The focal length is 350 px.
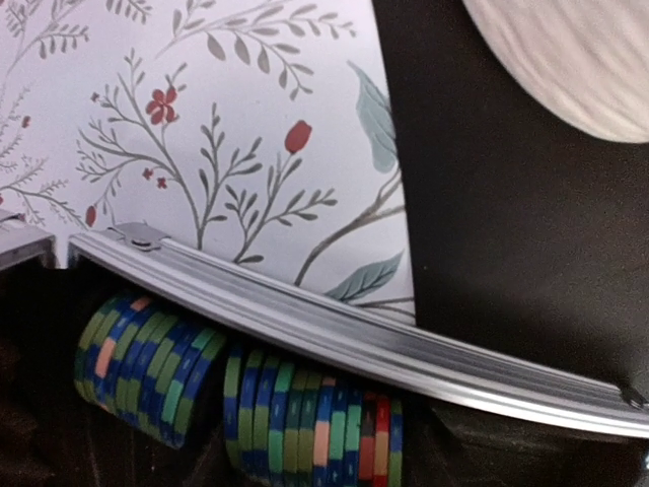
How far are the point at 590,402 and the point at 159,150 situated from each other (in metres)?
0.159

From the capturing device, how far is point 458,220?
93 mm

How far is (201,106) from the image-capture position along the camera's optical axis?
0.098 meters

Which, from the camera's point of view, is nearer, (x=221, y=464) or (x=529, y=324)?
(x=221, y=464)

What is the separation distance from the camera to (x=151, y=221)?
108 millimetres

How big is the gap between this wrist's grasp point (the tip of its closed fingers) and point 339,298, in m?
0.035

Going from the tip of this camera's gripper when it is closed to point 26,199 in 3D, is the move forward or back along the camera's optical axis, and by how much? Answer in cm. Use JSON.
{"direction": "forward", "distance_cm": 2.2}

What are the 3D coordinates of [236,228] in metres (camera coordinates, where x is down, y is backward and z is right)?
(-0.003, -0.103, -0.026)

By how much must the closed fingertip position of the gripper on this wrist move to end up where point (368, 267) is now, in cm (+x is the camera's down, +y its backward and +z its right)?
(-4.4, -0.6, 1.3)

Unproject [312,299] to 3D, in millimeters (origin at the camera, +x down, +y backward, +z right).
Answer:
(18, -99, -3)

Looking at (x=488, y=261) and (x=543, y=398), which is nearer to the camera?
(x=543, y=398)

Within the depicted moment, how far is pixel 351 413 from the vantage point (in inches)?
2.78

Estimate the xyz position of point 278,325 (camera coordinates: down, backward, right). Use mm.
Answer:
(19, -76, -10)

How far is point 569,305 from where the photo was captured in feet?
0.300

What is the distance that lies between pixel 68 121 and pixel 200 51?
6.4 centimetres

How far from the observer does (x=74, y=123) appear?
10.5 cm

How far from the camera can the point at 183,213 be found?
10.5 centimetres

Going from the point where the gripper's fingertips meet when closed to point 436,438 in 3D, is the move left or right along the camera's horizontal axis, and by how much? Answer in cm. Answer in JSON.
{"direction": "right", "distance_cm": 2.6}

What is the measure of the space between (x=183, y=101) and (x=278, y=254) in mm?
57

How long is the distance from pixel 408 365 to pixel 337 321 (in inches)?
0.92

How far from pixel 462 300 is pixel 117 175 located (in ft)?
0.400

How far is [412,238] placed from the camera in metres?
0.096

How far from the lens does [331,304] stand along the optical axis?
0.320 ft

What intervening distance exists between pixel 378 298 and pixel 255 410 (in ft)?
0.161

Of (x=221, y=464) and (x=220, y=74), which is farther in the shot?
(x=220, y=74)
